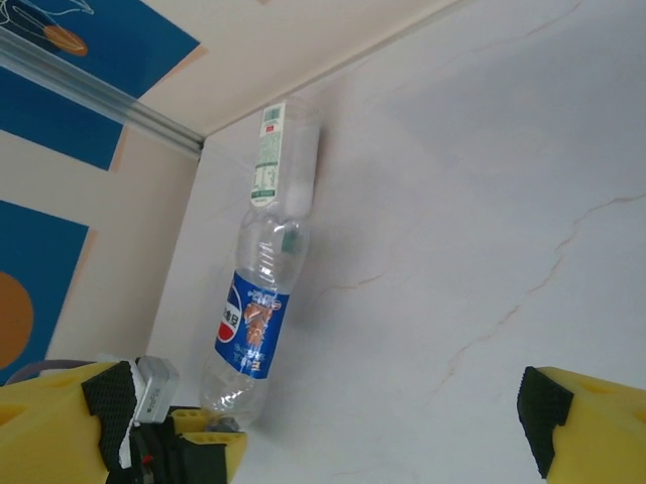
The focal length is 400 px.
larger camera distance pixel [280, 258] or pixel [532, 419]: pixel [280, 258]
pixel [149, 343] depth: 671 mm
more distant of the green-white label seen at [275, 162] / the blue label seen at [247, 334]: the green-white label
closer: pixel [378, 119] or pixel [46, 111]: pixel [378, 119]
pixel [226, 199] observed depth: 632 mm
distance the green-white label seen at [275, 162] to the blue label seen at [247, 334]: 188 mm
